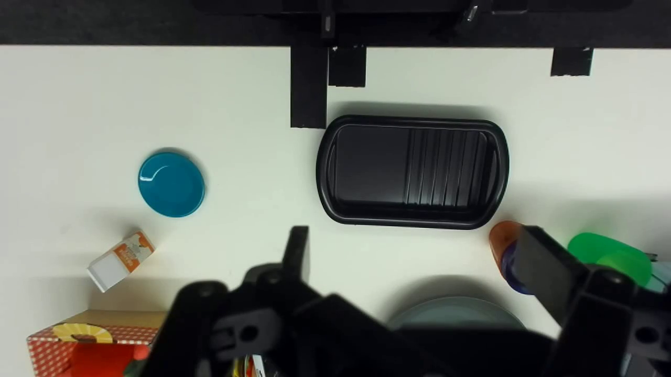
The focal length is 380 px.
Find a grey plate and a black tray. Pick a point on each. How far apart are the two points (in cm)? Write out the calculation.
Grey plate: at (456, 311), depth ≈ 60.3 cm
Black tray: at (372, 167), depth ≈ 54.5 cm
Difference in the image plane ≈ 26.2 cm
Depth difference = 60.3 - 54.5 = 5.8 cm
Total distance = √(difference in the image plane² + depth difference²) = √(26.2² + 5.8²) = 26.8 cm
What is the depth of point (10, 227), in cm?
60.9
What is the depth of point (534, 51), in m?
0.492
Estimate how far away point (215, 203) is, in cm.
57.8
